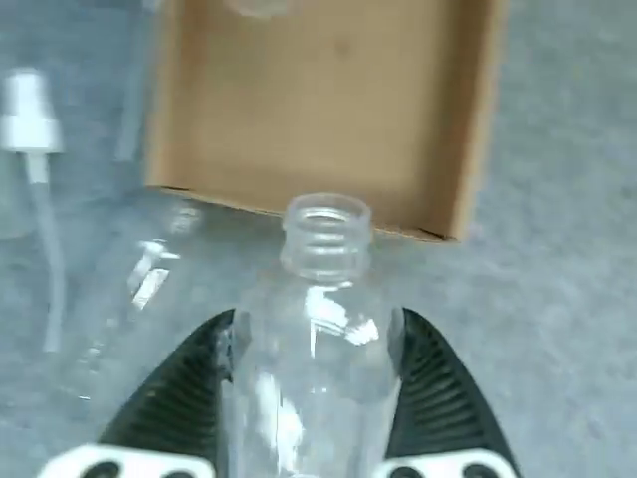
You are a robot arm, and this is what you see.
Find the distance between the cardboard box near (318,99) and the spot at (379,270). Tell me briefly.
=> Looks like 0.102 m.
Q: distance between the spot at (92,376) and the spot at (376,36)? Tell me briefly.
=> It's about 0.250 m.
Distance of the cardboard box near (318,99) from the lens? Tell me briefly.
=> The cardboard box near (318,99) sits about 0.247 m away.
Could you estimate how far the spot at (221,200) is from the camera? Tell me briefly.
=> Looks like 0.222 m.
